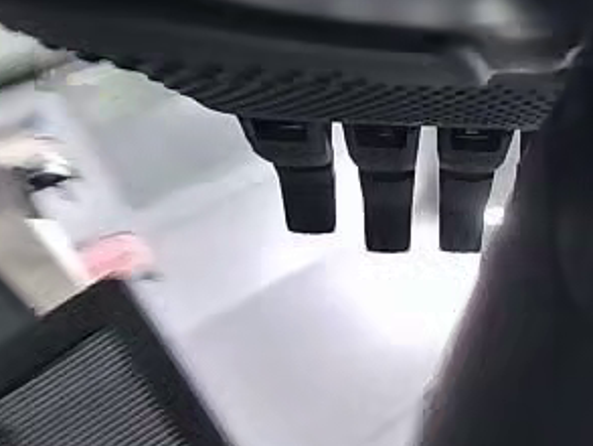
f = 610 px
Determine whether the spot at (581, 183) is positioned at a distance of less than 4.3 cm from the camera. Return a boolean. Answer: false
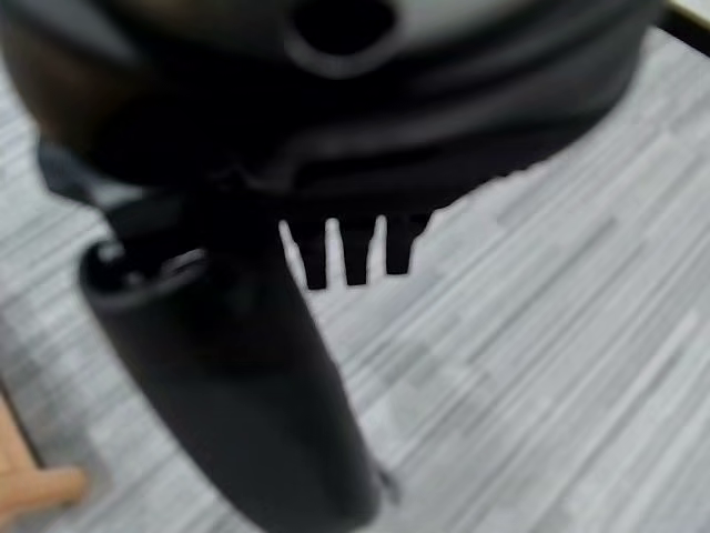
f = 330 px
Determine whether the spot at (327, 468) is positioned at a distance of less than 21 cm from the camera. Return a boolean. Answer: true
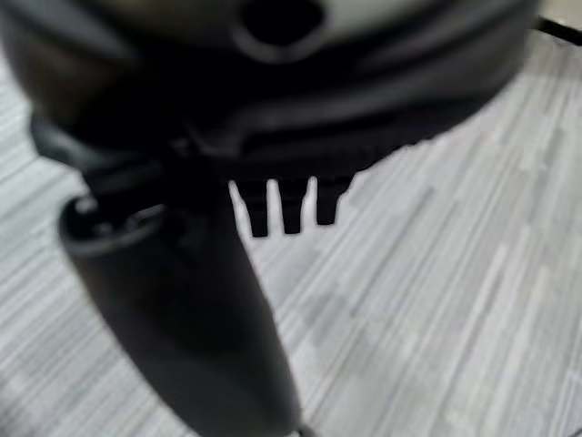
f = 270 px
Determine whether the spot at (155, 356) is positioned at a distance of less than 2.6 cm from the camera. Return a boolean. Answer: false
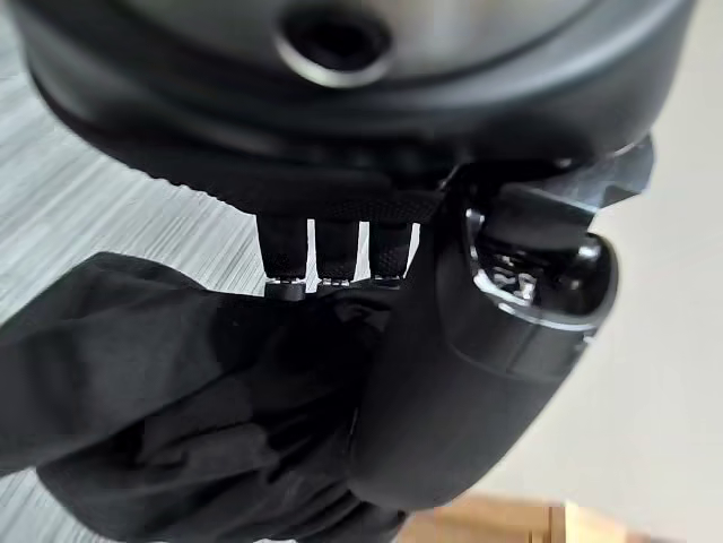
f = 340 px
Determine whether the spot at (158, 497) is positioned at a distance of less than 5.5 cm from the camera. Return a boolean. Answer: false
